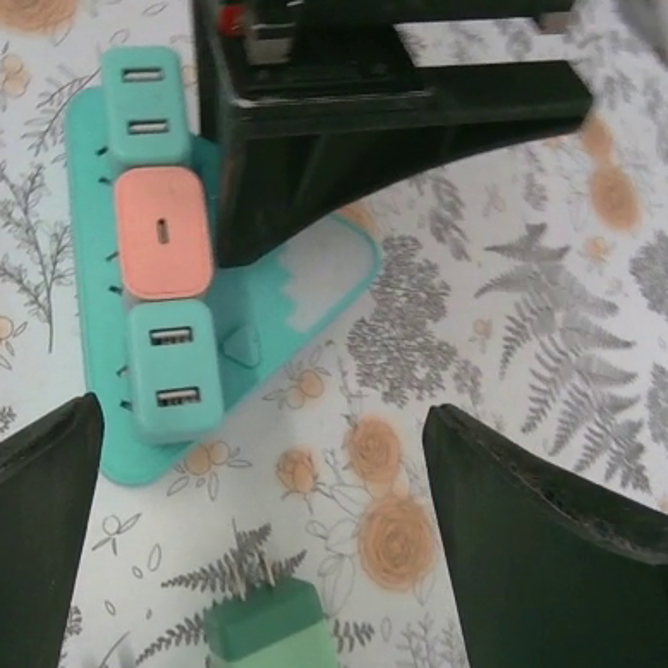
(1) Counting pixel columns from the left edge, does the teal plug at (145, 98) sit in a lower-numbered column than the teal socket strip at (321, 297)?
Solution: Yes
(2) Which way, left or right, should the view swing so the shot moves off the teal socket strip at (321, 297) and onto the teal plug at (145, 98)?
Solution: Left
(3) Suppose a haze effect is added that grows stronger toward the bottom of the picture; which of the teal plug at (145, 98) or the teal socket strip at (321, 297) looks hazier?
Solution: The teal socket strip
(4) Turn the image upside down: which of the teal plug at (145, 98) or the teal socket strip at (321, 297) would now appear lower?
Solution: The teal plug
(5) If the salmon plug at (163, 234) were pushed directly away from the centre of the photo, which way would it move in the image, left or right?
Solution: Left
